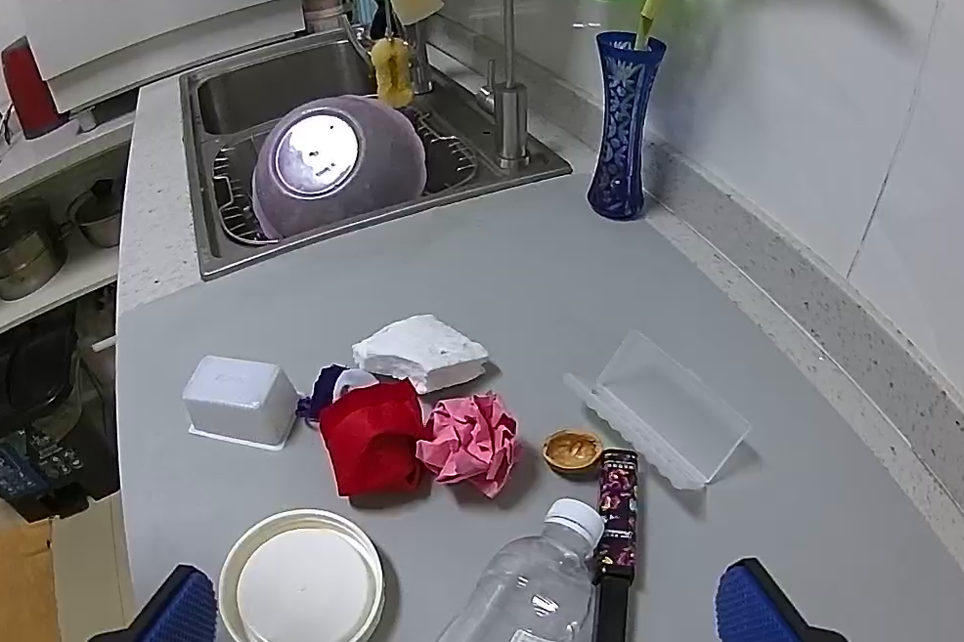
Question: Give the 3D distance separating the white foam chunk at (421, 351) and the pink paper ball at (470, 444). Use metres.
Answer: Approximately 0.081 metres.

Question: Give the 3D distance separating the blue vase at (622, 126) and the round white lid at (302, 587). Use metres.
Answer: Approximately 0.447 metres.

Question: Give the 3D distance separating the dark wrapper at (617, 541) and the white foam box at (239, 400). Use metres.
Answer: Approximately 0.251 metres.

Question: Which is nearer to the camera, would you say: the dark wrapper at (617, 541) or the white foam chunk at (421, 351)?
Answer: The dark wrapper.

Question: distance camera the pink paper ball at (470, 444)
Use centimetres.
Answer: Approximately 35.4 centimetres.

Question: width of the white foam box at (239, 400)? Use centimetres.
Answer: Approximately 5.7 centimetres.

